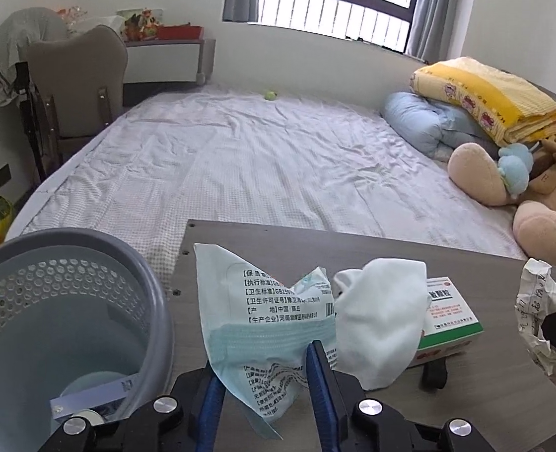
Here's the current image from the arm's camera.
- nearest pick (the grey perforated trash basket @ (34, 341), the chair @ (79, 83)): the grey perforated trash basket
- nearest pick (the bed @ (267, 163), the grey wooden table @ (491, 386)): the grey wooden table
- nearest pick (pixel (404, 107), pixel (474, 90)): pixel (474, 90)
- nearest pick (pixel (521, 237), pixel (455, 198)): pixel (521, 237)
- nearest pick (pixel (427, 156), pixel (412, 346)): pixel (412, 346)
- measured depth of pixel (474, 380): 0.230 m
